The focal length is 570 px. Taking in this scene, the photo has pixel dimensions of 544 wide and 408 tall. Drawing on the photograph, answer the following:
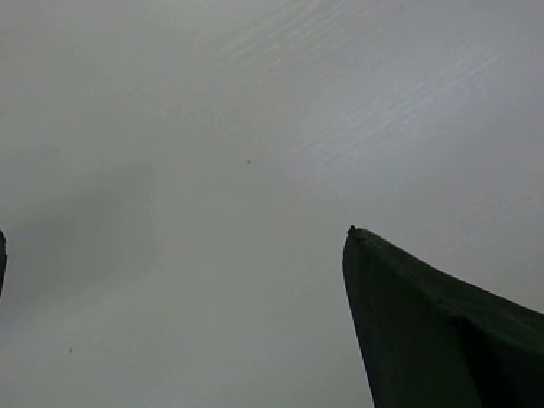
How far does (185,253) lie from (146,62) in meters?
0.113

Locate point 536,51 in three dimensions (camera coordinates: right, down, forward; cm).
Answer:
(16.0, -9.4, 35.9)

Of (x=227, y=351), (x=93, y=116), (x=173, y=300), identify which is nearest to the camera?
(x=93, y=116)

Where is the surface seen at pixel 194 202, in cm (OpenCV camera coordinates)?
(-4.5, -0.1, 32.3)

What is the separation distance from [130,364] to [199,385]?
0.049 meters

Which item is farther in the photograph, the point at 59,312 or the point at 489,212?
the point at 489,212

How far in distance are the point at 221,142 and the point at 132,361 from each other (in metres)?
0.146

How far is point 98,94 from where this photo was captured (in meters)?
0.286

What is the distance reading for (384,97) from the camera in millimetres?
338

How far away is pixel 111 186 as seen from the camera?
0.999ft

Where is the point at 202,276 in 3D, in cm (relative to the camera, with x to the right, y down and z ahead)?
(-4.2, 4.3, 34.0)

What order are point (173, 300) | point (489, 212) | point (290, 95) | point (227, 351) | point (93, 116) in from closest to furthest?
point (93, 116)
point (290, 95)
point (173, 300)
point (227, 351)
point (489, 212)

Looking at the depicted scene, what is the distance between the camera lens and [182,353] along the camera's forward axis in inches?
13.94

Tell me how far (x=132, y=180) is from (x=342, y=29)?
14.4 centimetres

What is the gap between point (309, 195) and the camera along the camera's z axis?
0.344 m

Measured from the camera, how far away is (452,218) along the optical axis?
0.382 m

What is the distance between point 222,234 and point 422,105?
141mm

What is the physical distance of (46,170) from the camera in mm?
290

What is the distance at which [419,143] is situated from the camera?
0.355m

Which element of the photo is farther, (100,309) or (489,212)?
(489,212)

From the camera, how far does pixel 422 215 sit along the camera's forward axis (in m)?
0.374

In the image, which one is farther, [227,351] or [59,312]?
[227,351]

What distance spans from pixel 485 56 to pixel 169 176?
0.661 ft
